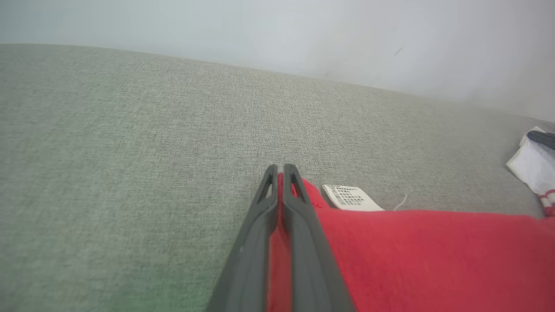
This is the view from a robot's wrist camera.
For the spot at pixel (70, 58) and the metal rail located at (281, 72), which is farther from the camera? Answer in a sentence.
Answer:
This photo doesn't show any metal rail.
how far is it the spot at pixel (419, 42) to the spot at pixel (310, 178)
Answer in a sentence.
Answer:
My estimate is 423 millimetres.
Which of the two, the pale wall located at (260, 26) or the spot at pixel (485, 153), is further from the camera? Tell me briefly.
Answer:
Probably the pale wall located at (260, 26).
